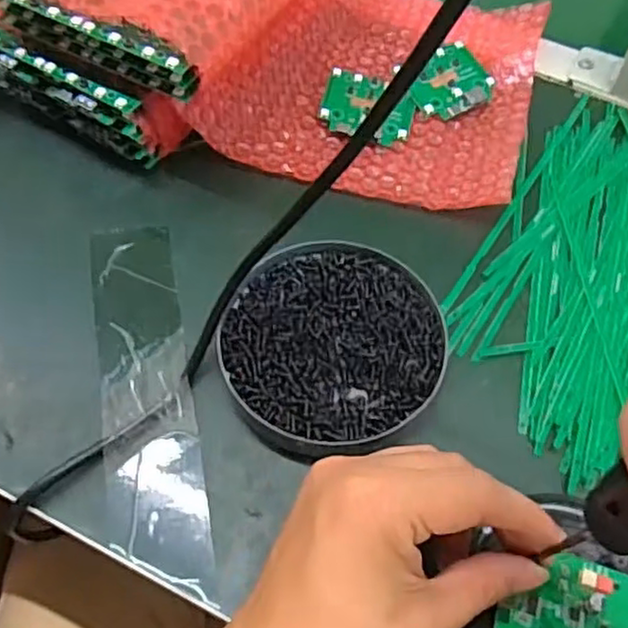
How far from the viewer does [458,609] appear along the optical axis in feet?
0.837

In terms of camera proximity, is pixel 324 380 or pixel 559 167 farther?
pixel 559 167

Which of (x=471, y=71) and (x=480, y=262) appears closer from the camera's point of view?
(x=480, y=262)

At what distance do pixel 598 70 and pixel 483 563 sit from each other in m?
0.368

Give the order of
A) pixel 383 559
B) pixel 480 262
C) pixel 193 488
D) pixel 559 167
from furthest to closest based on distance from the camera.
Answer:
pixel 559 167 → pixel 480 262 → pixel 193 488 → pixel 383 559

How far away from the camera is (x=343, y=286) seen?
0.358m

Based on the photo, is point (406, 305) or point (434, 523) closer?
point (434, 523)

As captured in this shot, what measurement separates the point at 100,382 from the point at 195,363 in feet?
0.158

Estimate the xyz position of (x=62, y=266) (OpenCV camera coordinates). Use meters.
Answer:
(-0.141, -0.027, 0.387)

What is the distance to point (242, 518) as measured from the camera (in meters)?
0.317

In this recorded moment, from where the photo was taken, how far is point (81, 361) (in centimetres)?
35.6

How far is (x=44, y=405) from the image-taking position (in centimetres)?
34.4

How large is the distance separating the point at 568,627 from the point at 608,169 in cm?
27.9

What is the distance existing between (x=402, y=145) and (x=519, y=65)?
0.362 feet

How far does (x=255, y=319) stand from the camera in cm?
34.6

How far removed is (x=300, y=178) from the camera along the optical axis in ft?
1.366

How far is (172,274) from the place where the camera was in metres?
0.383

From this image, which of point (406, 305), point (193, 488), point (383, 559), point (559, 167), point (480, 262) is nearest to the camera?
point (383, 559)

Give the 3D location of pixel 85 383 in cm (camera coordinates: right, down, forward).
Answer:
(-11.5, 3.5, 34.9)

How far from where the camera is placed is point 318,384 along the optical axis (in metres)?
0.336

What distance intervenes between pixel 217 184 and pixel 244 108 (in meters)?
0.055

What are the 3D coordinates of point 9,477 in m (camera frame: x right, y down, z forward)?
(-0.141, 0.076, 0.322)

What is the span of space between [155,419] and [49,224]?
0.145m
